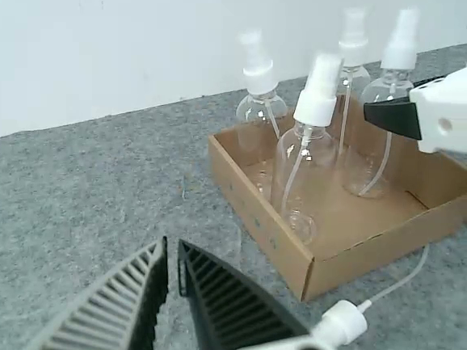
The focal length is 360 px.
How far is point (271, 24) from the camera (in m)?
0.450
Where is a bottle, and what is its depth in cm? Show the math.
Pixel: (306, 148)
Edge pixels: (278, 141), (336, 152)
Size in pixels = sqrt((336 - 278)^2 + (152 - 141)^2) = 59 px
True size: about 3.9 cm
Depth = focal length * true size / size in pixels = 360 * 3.9 / 59 = 23.8 cm
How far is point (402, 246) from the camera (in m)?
0.258
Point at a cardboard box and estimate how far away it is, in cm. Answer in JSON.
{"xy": [435, 214], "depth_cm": 24.9}
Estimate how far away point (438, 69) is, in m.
0.483
